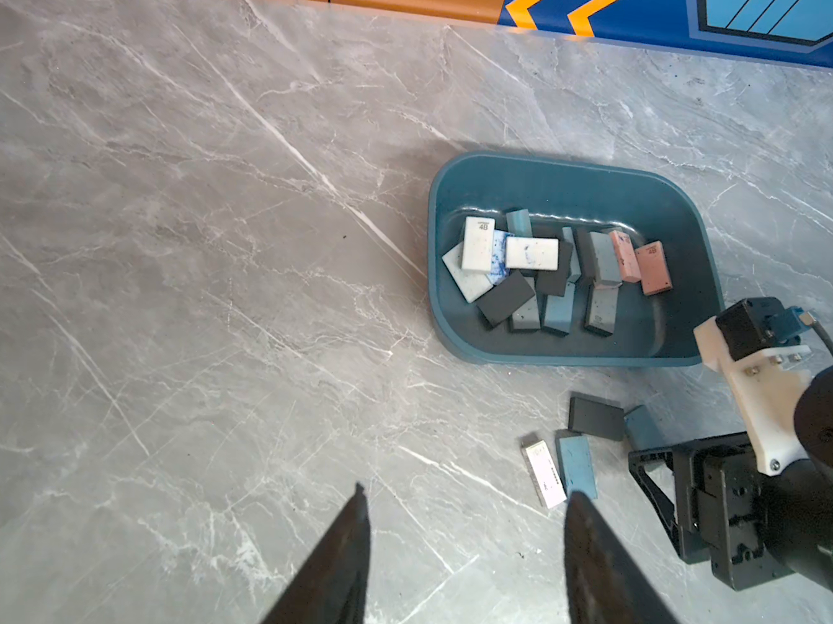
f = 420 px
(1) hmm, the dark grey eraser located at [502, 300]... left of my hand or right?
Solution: Right
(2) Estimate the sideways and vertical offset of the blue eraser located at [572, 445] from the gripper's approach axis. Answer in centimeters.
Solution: Right: 8.1 cm; down: 17.0 cm
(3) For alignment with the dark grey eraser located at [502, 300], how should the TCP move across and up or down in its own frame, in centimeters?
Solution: Right: 2.7 cm; down: 8.4 cm
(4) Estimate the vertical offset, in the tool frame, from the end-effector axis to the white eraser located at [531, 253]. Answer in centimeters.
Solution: Down: 5.3 cm
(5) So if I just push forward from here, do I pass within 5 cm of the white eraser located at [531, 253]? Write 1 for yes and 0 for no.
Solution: 0
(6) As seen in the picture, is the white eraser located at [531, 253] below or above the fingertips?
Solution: Above
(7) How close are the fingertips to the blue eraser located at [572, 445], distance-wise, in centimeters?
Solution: Roughly 25.8 cm
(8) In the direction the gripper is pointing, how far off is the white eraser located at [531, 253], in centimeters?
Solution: Roughly 26.2 cm
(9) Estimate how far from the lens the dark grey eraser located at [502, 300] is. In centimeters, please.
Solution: Roughly 34.9 cm
